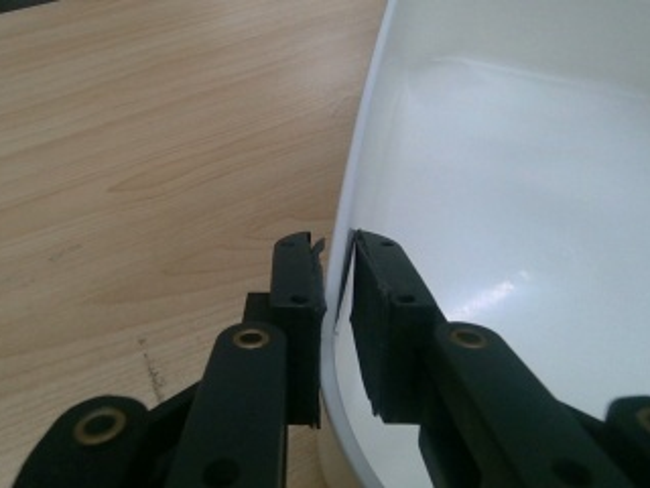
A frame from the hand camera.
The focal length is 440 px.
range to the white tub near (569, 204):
23 cm.
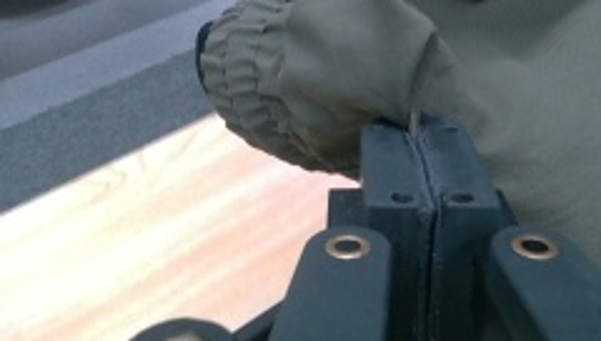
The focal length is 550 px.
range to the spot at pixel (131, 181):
36 cm.
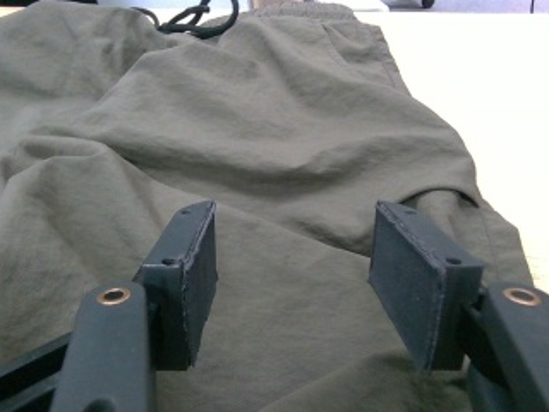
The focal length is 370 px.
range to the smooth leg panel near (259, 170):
21 cm.
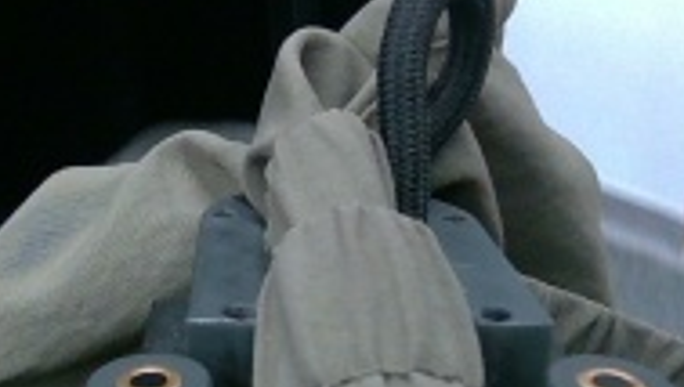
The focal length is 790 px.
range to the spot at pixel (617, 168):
162 cm.
